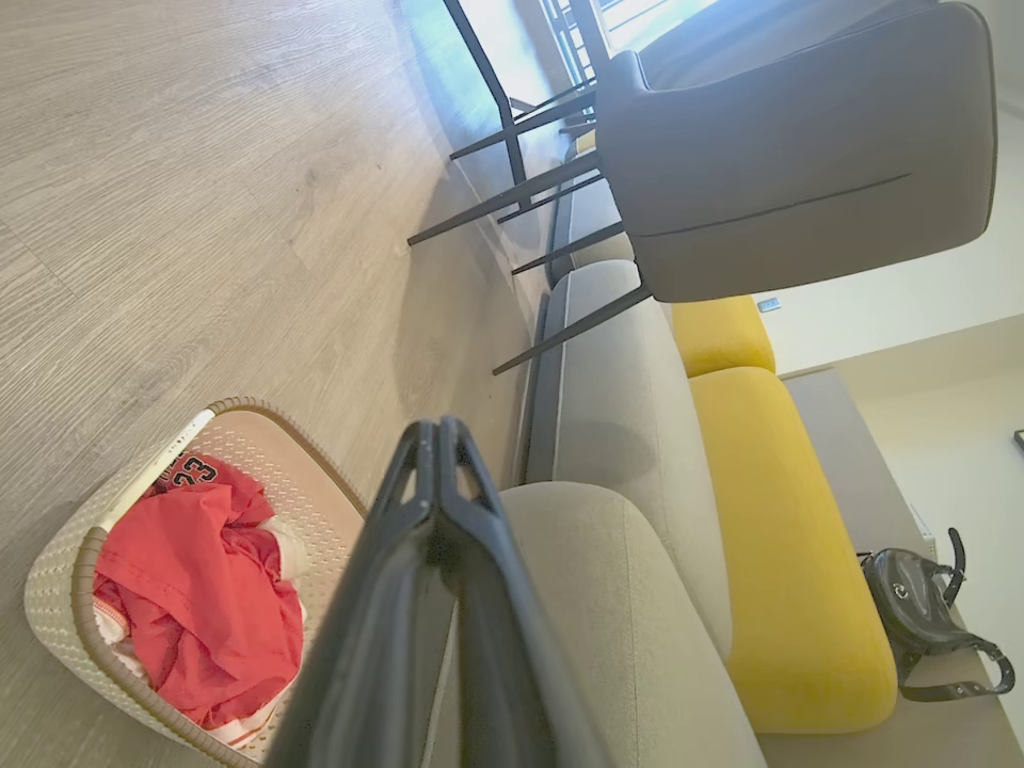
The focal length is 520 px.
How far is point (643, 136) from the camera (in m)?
0.896
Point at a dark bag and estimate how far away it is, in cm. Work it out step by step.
Pixel: (922, 607)
Edge pixels: (917, 554), (963, 698)
Size in pixels = sqrt((963 - 917)^2 + (698 - 554)^2) = 151 px
Actual size: about 38.9 cm
Distance = focal length * actual size / size in pixels = 520 * 38.9 / 151 = 134.0 cm
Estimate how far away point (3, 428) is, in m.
0.408
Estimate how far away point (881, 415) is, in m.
2.282
